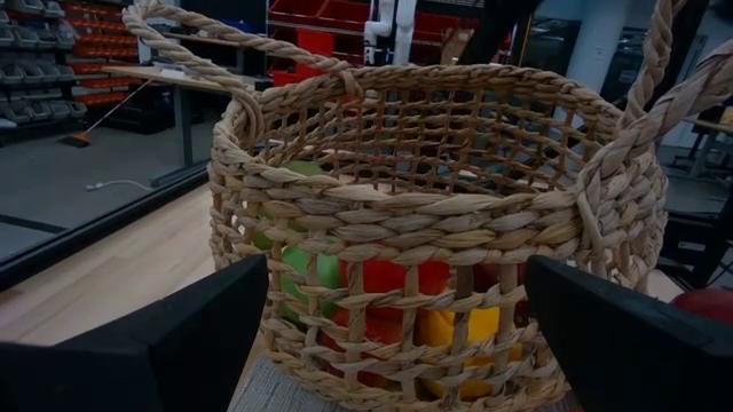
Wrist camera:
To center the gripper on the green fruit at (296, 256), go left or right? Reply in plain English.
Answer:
With respect to the fingers, the green fruit at (296, 256) is located on the left.
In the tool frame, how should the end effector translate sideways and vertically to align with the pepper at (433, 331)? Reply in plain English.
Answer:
To line the gripper up with the pepper at (433, 331) in its own frame, it should move 0.8 inches right and 2.4 inches down.
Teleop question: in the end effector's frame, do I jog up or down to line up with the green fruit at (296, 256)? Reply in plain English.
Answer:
To aim directly at the green fruit at (296, 256), the end effector must shift, in its own frame, down.
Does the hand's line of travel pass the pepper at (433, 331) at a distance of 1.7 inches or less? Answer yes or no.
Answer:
no
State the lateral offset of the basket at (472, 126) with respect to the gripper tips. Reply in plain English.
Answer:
The horizontal offset in the image from the tool tip to the basket at (472, 126) is 3.6 inches right.
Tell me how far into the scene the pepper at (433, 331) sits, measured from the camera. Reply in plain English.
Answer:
From the lens, the pepper at (433, 331) is about 7.0 inches away.
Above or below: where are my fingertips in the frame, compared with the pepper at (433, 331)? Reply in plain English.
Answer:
In the frame, the fingertips are above the pepper at (433, 331).
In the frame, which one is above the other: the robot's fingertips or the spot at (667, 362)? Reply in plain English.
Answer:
The robot's fingertips appear above the spot at (667, 362) in the frame.
